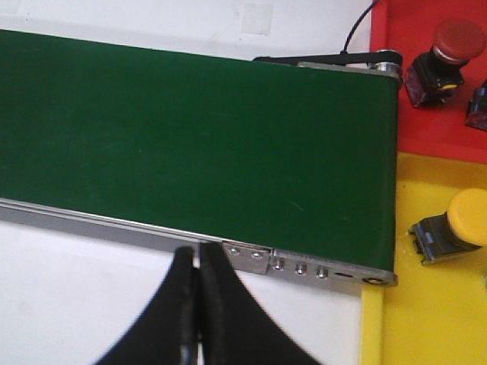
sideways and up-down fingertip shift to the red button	right by 20 cm and up by 4 cm
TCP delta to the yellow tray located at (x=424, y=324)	right by 16 cm, down by 16 cm and forward by 17 cm
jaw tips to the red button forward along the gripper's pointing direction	26 cm
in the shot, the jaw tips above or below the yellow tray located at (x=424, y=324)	above
